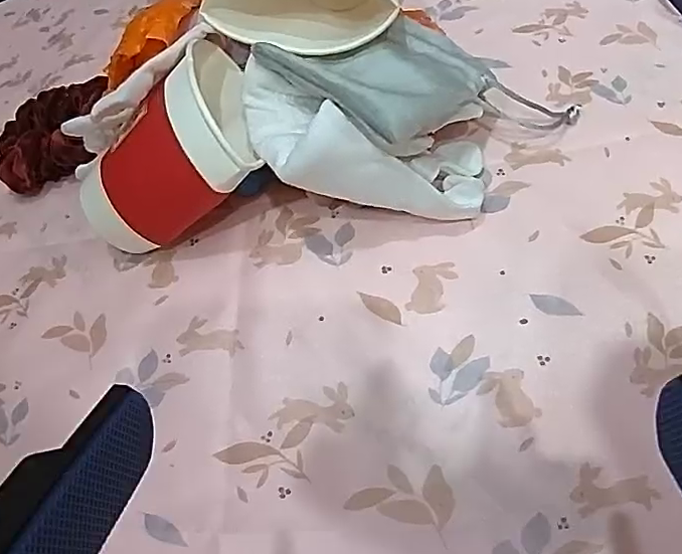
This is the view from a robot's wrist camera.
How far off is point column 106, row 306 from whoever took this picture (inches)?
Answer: 10.6 inches
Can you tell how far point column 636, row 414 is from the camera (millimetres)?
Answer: 193 millimetres
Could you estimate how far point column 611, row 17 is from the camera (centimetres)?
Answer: 31.9 centimetres
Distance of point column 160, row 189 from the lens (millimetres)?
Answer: 249 millimetres
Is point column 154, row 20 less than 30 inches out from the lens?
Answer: yes
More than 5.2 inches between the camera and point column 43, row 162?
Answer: yes
